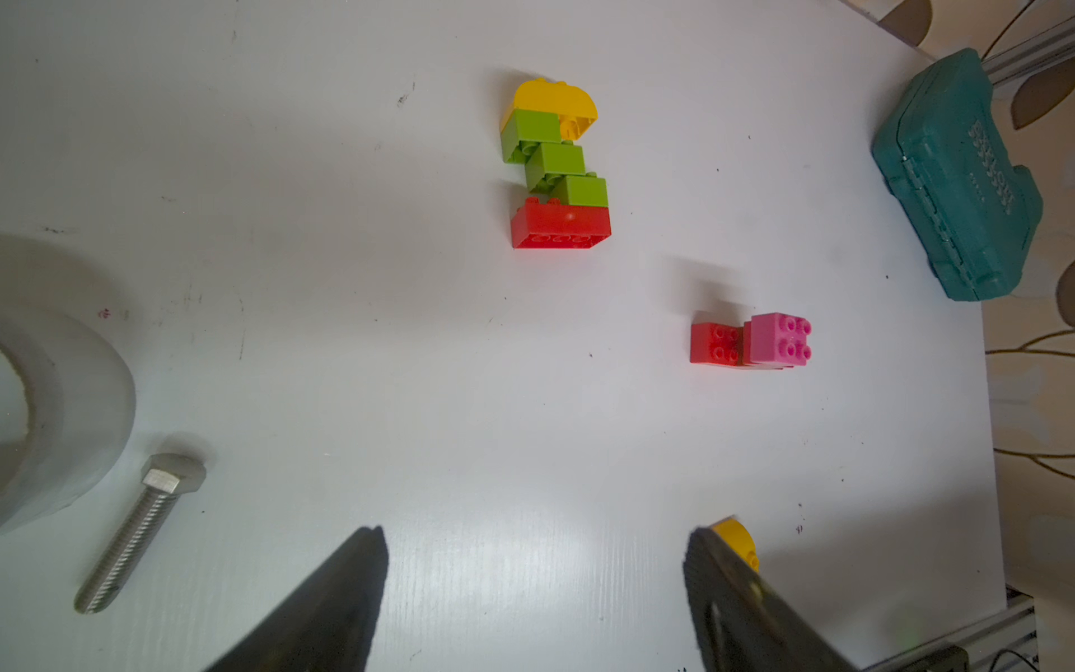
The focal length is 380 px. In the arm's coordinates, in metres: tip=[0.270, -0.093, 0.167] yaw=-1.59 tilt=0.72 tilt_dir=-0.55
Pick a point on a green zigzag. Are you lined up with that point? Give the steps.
Green zigzag: pixel (559, 168)
Going straight down, the gripper lands at: (434, 454)
Gap right in the image ≈ 0.071 m
Gap up in the image ≈ 0.176 m
Image right, in the arm's axes = (cos(yaw), sin(yaw)) = (cos(-1.59), sin(-1.59)) = (-0.019, -1.000)
Image up, in the arm's axes = (-sin(yaw), cos(yaw)) = (1.000, -0.019)
Move = gap right × image right + gap up × image up = 0.071 × (-0.019, -1.000) + 0.176 × (1.000, -0.019) = (0.175, -0.074) m
New position = tip + move = (0.270, -0.093) + (0.175, -0.074) = (0.445, -0.167) m
Distance to move = √(0.175² + (-0.074)²) = 0.190 m
Lined up (within 0.02 m)? 0.190 ≥ 0.02, so no
